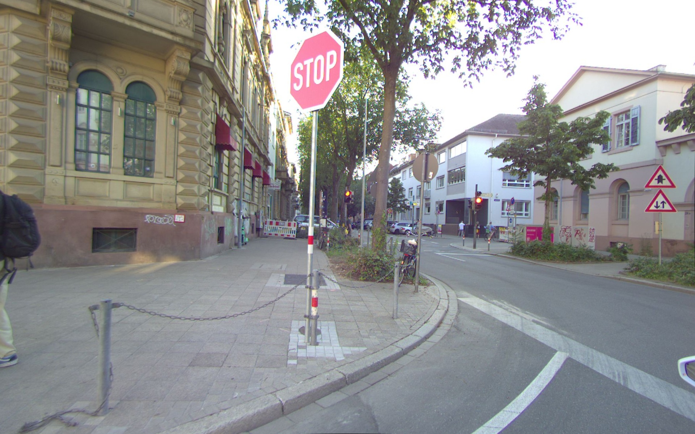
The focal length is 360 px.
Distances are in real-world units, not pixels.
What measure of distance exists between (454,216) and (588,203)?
1923 cm

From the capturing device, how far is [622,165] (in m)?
19.1

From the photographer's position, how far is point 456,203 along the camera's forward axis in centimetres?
4327

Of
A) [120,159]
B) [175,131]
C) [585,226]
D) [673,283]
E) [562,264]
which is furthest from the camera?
[585,226]

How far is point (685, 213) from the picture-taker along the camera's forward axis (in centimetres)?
1643

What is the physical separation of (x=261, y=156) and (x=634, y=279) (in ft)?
66.1

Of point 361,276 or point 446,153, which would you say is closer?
point 361,276

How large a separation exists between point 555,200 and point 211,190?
74.3 feet

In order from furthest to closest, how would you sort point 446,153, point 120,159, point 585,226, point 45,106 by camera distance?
point 446,153, point 585,226, point 120,159, point 45,106

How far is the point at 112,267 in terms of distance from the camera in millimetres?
7662

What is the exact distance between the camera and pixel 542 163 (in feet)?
52.9

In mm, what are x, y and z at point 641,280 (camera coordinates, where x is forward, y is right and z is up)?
(10671, 8716, -1745)

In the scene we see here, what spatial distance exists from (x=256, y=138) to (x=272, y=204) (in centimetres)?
1352

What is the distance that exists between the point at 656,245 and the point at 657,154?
14.2 feet

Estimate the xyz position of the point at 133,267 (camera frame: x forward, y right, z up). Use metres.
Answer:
(7.92, -4.81, -1.03)

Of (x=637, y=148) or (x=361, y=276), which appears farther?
(x=637, y=148)

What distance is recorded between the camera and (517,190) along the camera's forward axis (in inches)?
1514

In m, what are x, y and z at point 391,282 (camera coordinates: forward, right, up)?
(7.94, 0.93, -1.34)

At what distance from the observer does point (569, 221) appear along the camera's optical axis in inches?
904

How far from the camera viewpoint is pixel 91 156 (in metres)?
8.10

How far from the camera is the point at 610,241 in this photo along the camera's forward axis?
19978 millimetres

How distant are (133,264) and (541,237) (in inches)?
656

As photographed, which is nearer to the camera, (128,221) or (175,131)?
(128,221)
